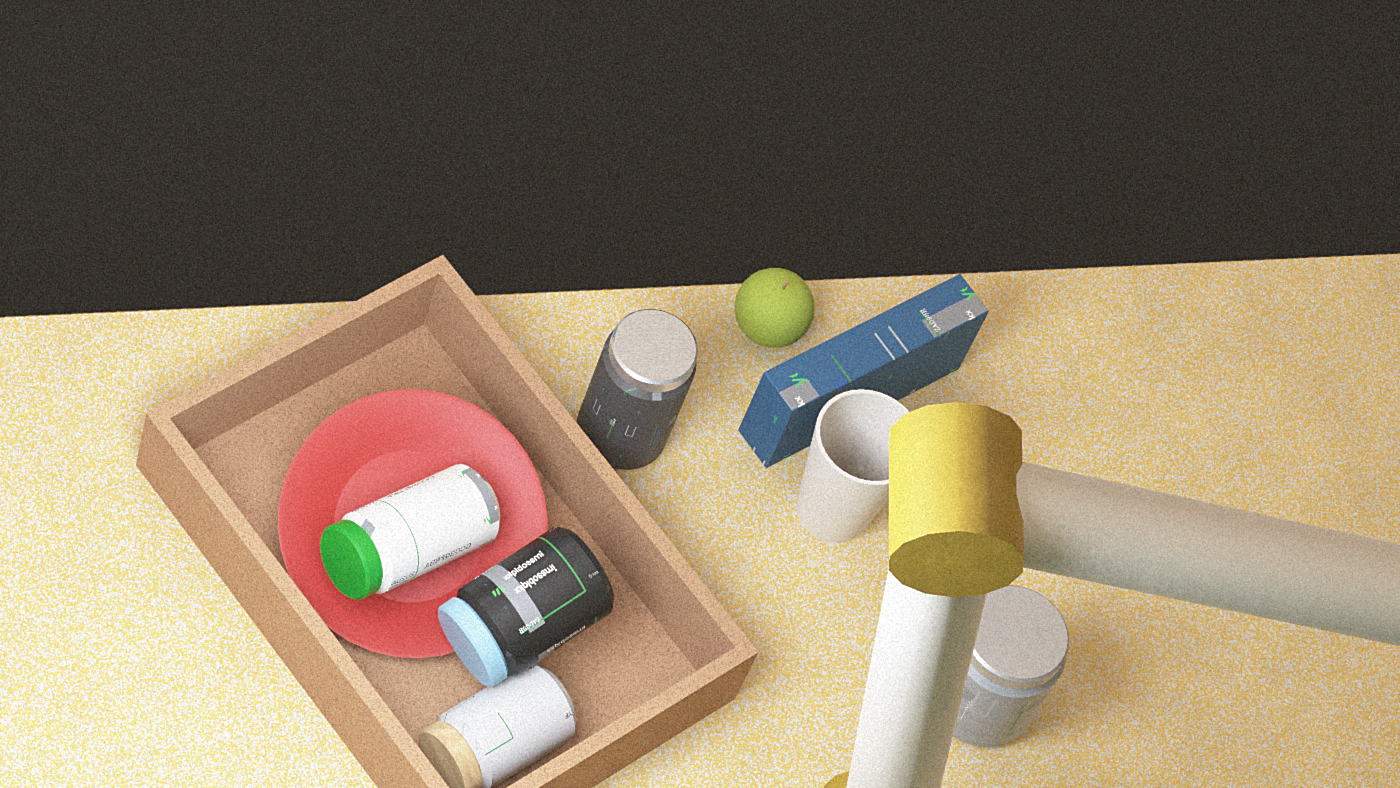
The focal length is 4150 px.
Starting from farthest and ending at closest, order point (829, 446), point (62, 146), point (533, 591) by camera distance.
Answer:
point (62, 146) → point (829, 446) → point (533, 591)

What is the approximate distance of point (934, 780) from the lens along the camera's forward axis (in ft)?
8.832

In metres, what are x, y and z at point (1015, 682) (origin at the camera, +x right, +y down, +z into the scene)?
(0.222, 0.203, 2.915)

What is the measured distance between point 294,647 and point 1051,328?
2.217ft

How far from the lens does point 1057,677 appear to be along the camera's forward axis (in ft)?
9.655

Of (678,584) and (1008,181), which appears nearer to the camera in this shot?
(678,584)

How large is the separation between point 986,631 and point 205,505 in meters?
0.555

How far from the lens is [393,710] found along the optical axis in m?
2.912

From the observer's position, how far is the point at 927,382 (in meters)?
3.144

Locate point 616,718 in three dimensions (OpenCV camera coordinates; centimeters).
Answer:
(-5.9, 23.0, 294.7)

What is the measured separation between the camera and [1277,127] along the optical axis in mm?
4164

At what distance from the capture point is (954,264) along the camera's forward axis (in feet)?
13.102

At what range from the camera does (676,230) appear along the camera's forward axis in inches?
155.27

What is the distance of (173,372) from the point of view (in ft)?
9.892

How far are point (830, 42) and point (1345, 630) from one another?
5.560ft

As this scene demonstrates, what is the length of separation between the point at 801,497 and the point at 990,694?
22.2 cm

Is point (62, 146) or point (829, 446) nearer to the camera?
point (829, 446)
